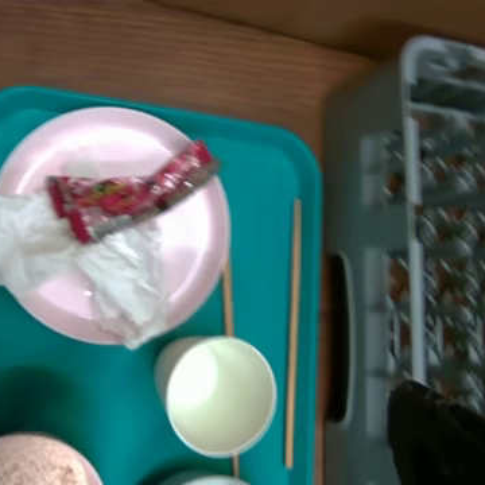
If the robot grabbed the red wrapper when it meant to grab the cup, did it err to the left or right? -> left
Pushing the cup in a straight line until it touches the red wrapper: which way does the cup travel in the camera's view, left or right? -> left
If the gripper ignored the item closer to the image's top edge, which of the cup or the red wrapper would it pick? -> the cup
